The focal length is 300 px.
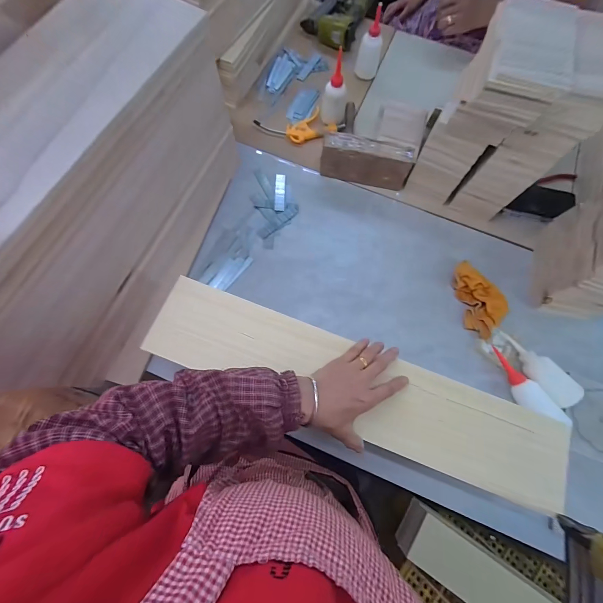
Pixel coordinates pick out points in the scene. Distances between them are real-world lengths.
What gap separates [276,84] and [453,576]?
1.465m

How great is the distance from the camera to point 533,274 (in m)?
0.680

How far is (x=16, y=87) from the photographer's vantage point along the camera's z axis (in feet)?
1.279

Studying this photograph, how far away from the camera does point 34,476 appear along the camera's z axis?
19.5 centimetres

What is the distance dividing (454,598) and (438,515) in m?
0.198

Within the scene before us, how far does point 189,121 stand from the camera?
52.7cm

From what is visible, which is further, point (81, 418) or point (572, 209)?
point (572, 209)

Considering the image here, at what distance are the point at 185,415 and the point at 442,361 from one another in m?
0.542

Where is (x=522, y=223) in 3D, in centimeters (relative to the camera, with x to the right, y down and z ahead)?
(54.3, -19.4, 72.6)

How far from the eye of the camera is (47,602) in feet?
0.427

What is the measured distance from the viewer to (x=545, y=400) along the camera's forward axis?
0.568m

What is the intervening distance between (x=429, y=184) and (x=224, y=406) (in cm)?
69.4

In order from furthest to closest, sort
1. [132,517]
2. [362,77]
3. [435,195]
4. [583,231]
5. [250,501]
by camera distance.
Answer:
1. [362,77]
2. [435,195]
3. [583,231]
4. [250,501]
5. [132,517]

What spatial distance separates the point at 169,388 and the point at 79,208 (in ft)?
0.937

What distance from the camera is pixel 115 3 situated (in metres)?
0.424

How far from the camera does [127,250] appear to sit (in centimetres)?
50.8

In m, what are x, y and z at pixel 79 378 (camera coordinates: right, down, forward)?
(-0.385, 0.133, 0.522)

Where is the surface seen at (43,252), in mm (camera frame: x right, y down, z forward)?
(-321, -62, 372)

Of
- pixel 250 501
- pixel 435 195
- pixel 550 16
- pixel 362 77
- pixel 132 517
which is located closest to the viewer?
pixel 132 517

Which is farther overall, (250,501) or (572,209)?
(572,209)

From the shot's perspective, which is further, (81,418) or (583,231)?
(583,231)

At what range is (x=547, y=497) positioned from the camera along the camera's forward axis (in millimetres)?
393

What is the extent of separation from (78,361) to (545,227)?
998 millimetres
